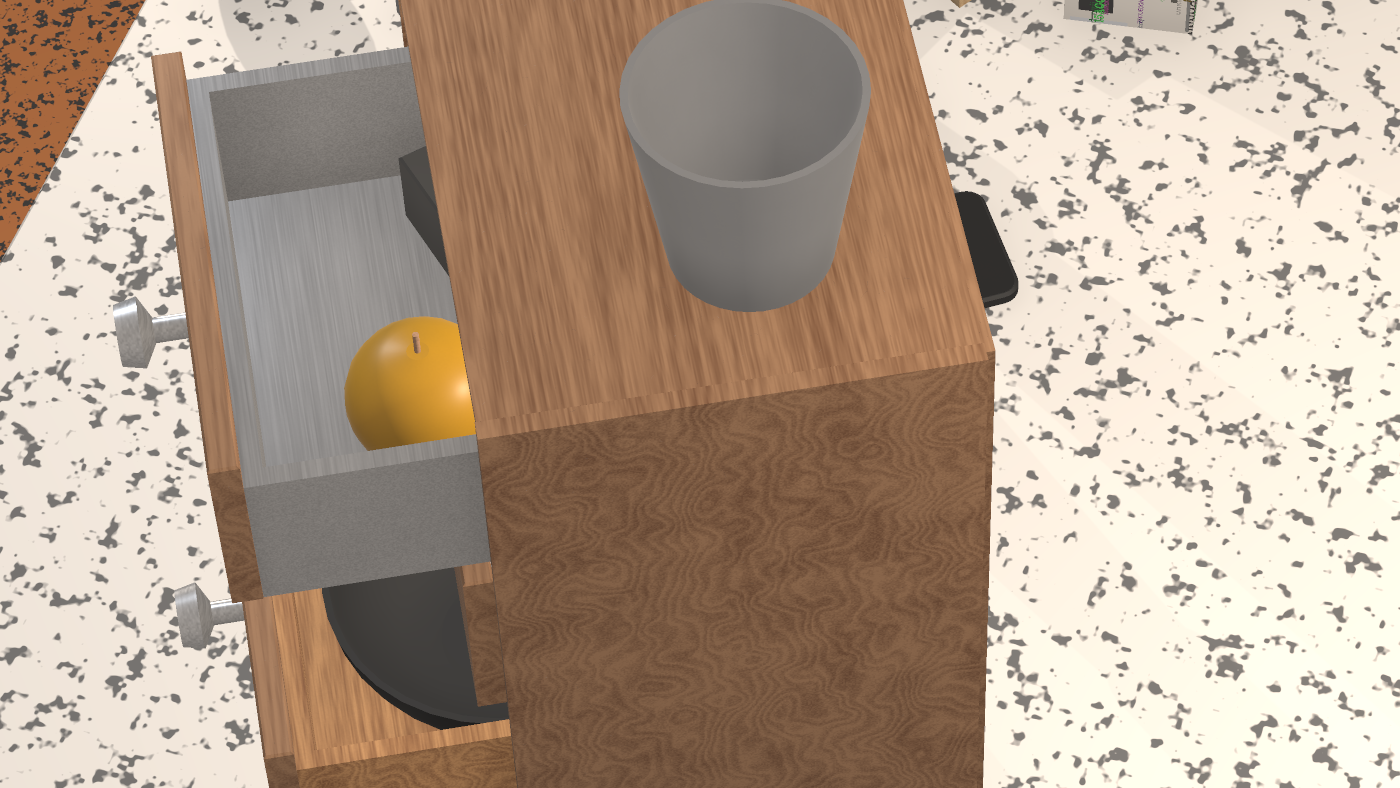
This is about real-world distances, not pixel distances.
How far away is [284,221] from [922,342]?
0.988 ft

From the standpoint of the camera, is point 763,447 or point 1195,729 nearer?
point 763,447

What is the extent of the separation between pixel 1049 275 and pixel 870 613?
55.7 cm

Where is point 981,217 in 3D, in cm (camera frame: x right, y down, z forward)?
(14.1, -8.9, 240.2)

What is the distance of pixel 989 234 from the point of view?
239.5 centimetres

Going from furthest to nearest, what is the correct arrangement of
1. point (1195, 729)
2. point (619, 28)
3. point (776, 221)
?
point (1195, 729)
point (619, 28)
point (776, 221)

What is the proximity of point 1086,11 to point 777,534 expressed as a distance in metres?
0.74

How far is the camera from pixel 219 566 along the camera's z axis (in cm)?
229.8

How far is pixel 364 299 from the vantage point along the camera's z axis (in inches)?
74.40

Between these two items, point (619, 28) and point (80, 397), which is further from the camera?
point (80, 397)

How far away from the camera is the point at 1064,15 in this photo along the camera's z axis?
2487 millimetres

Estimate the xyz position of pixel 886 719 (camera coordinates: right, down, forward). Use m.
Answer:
(0.075, 0.131, 1.925)

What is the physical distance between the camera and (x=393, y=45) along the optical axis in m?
2.49

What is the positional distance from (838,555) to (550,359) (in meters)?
0.15

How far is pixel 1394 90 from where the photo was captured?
2.45 m

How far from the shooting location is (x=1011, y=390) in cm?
234.7

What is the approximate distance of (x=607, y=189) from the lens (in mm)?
1799
